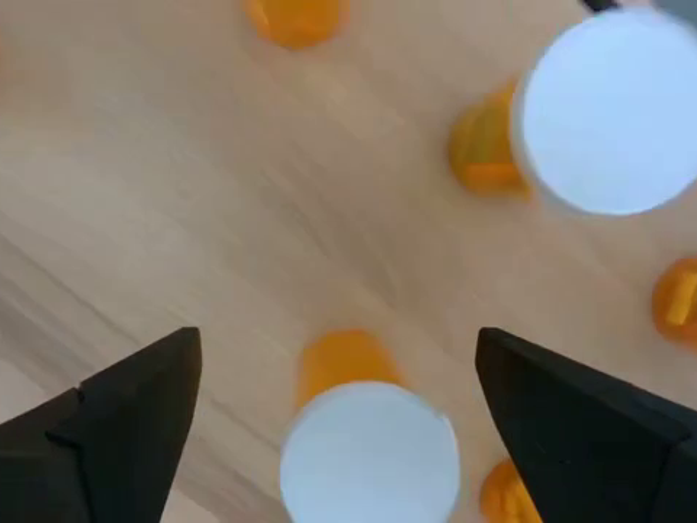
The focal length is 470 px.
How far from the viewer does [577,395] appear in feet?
0.26

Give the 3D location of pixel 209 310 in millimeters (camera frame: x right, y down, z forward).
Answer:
(-54, 19, 178)

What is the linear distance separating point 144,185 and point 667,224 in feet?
0.64

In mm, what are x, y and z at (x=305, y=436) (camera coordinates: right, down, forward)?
(-11, 43, 115)

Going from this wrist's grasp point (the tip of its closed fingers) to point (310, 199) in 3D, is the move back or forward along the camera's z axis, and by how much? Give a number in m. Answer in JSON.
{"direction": "forward", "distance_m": 0.066}

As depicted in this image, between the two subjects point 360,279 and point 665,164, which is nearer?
point 665,164

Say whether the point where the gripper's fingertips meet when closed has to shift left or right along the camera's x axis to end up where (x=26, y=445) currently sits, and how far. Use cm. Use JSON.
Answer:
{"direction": "left", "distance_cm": 3.8}

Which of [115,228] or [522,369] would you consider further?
[115,228]

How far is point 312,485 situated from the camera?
0.12 m

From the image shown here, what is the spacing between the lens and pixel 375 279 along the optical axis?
0.597ft

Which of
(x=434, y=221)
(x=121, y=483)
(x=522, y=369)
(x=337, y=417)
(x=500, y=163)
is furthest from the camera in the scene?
(x=434, y=221)

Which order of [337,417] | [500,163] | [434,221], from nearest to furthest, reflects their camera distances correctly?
[337,417] < [500,163] < [434,221]

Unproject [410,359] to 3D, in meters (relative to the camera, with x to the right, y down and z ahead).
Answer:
(0.023, 0.038, 0.188)

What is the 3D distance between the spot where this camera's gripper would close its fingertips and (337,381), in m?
0.03

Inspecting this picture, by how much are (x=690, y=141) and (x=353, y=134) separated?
0.10 metres

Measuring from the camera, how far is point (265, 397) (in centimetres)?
18.5

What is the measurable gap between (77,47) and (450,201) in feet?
0.48

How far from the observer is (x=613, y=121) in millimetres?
113

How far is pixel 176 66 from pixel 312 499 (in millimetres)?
148

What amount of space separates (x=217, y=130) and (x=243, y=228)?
3.7 cm

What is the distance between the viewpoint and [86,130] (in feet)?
0.54

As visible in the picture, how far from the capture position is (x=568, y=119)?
0.370ft

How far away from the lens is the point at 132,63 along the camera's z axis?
0.535ft

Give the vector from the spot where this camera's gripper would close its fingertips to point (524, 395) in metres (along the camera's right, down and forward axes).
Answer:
(0.034, 0.006, -0.018)

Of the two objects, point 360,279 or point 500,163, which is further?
point 360,279

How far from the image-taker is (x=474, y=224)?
182mm

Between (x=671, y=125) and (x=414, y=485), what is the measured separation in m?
0.10
